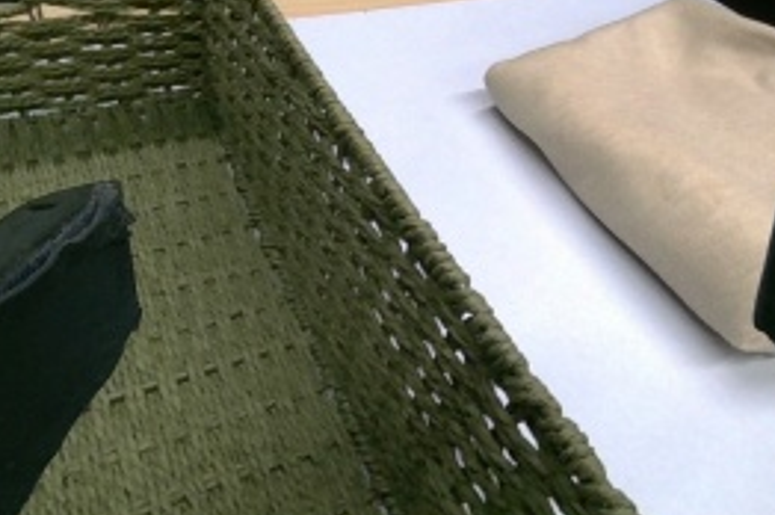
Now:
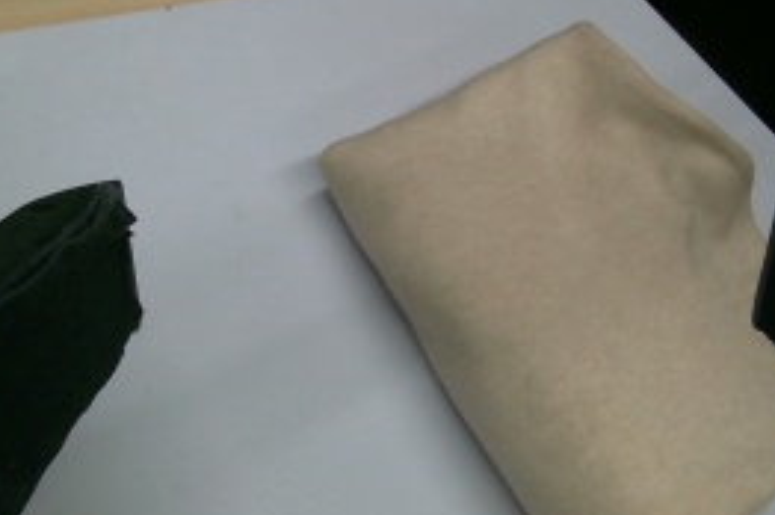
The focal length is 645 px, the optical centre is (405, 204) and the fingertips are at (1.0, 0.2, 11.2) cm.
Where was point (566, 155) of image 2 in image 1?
[676, 72]
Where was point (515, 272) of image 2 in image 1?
[643, 121]
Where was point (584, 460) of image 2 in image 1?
[713, 219]
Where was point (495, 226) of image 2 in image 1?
[624, 100]
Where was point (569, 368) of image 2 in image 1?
[694, 167]
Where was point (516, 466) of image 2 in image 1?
[659, 240]
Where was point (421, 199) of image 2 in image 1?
[565, 84]
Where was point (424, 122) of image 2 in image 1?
[560, 47]
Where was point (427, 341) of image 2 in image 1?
[578, 180]
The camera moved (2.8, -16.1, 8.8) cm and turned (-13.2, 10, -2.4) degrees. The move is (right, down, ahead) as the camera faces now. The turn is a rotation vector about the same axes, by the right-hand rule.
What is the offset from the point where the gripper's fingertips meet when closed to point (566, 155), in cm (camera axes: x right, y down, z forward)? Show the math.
In image 1: (676, 72)
Lens distortion: small
With the camera's turn undone = (676, 72) rotated by (13.2, -10, 2.4) degrees = (574, -71)
Parallax in y = -71 − 155 = -226 px
Pixels from centre = -71 − 204 = -275 px
Depth = (focal length × move down − pixels from centre × move ahead) ÷ parallax = (645 × (-16.1) − (-275) × 8.8) ÷ (-226) = (-10384.5 − (-2420)) ÷ (-226) = -7964.5 ÷ (-226) = 35.2 cm
Right of the camera = (x − centre x) × depth ÷ focal length = (566 − 405) × 35.2 ÷ 645 = 8.8 cm
Down from the camera = (y − centre y) × depth ÷ focal length = (155 − 204) × 35.2 ÷ 645 = -2.7 cm
Offset = (right, down, depth) − fingertips = (8.8, -2.7, 35.2) − (1.0, 0.2, 11.2) = (7.8, -2.9, 24.0) cm
If I closed now, would that point be between the fingertips? no
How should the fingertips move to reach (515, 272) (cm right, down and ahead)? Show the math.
In image 1: (643, 121)
Lens distortion: small
With the camera's turn undone = (643, 121) rotated by (13.2, -10, 2.4) degrees = (537, -22)
Parallax in y = -22 − 272 = -294 px
Pixels from centre = -22 − 204 = -226 px
Depth = (focal length × move down − pixels from centre × move ahead) ÷ parallax = (645 × (-16.1) − (-226) × 8.8) ÷ (-294) = (-10384.5 − (-1988.8)) ÷ (-294) = -8395.7 ÷ (-294) = 28.6 cm
Right of the camera = (x − centre x) × depth ÷ focal length = (515 − 405) × 28.6 ÷ 645 = 4.9 cm
Down from the camera = (y − centre y) × depth ÷ focal length = (272 − 204) × 28.6 ÷ 645 = 3.0 cm
Offset = (right, down, depth) − fingertips = (4.9, 3.0, 28.6) − (1.0, 0.2, 11.2) = (3.9, 2.8, 17.4) cm
If I closed now, would that point be between the fingertips? no
